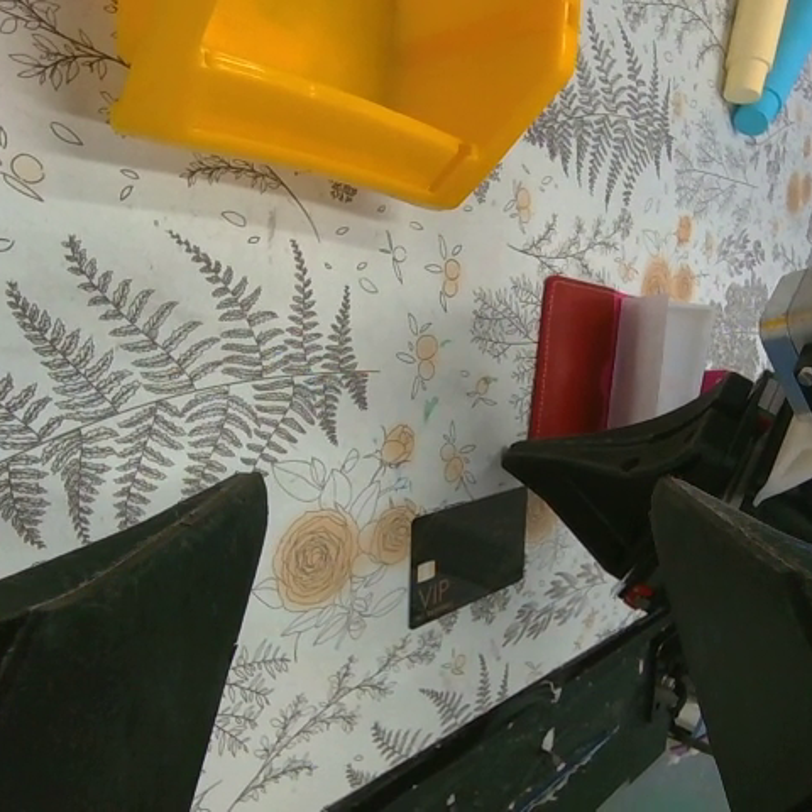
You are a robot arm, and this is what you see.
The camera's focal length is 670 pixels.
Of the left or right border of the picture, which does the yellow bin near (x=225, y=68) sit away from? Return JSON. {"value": "right"}
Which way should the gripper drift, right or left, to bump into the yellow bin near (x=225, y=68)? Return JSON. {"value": "left"}
